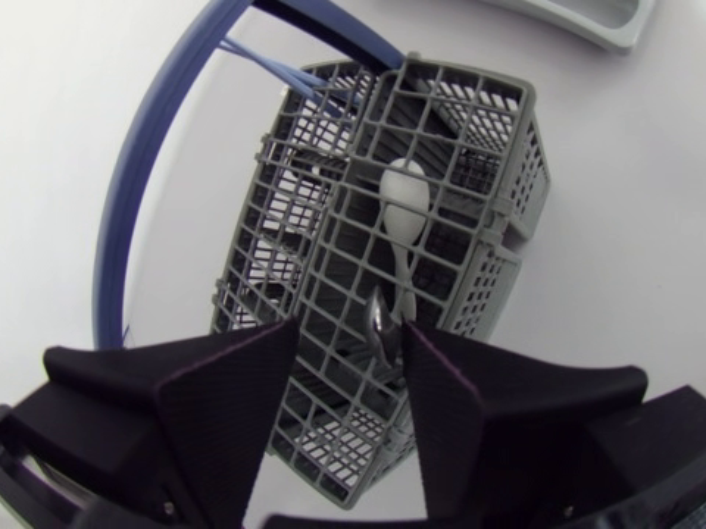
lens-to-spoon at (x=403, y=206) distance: 0.134 m
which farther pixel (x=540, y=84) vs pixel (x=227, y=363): Pixel (x=540, y=84)
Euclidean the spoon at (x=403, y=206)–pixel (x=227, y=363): 0.096 m
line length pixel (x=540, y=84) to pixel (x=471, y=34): 0.087 m
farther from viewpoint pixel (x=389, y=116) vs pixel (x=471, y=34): Pixel (x=471, y=34)
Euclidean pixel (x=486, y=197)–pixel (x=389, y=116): 0.060 m
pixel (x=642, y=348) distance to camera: 0.152 m
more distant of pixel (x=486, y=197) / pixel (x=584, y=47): Pixel (x=584, y=47)
